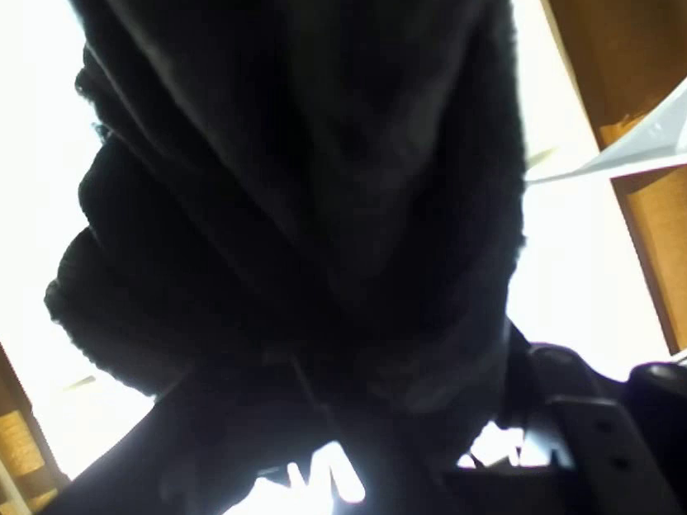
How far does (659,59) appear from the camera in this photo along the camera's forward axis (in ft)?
2.866

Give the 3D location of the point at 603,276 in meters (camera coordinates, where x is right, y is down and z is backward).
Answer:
(0.399, 0.029, -0.978)

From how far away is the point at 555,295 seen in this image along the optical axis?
97.5cm

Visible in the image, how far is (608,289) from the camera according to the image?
0.983 meters

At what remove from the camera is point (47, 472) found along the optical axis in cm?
73.8

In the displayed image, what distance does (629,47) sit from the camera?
2.850 ft

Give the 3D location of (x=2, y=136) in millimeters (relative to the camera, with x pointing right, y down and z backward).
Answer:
(-427, -152, -724)

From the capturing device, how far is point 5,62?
723mm

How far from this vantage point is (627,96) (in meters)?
0.885

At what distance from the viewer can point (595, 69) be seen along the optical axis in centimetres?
87.6

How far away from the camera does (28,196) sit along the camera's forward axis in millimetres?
739
